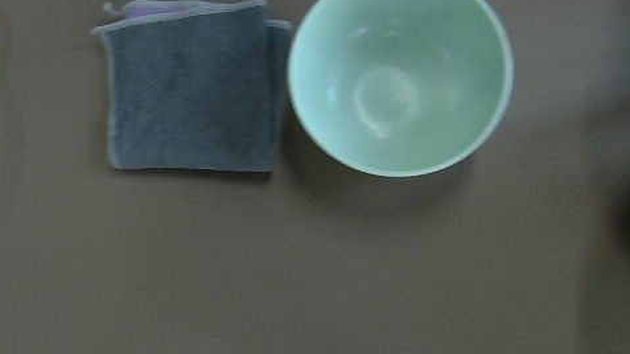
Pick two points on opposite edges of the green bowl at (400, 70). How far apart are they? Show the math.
True span ≈ 13.9 cm
Opposite edges: (288, 71), (513, 71)
Span in pixels = 513 - 288 = 225 px
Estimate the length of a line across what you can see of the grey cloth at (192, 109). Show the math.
True span ≈ 12.7 cm
Opposite edges: (192, 0), (192, 169)
Span in pixels = 169 - 0 = 169 px
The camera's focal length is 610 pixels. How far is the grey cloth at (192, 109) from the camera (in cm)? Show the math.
Depth = focal length × true span / span in pixels = 610 × 12.7 / 169 = 45.8 cm
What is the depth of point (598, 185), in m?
0.407
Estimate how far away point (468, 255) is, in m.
0.415
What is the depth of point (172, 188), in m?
0.450
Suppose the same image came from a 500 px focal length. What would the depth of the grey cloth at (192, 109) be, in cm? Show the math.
Depth = focal length × true span / span in pixels = 500 × 12.7 / 169 = 37.6 cm
